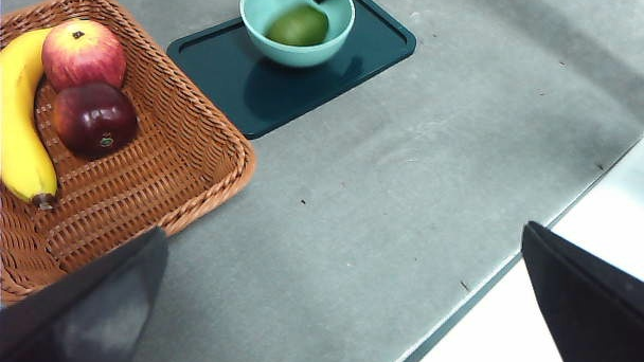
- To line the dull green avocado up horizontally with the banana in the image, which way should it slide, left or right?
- left
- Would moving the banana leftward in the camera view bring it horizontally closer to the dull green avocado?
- no
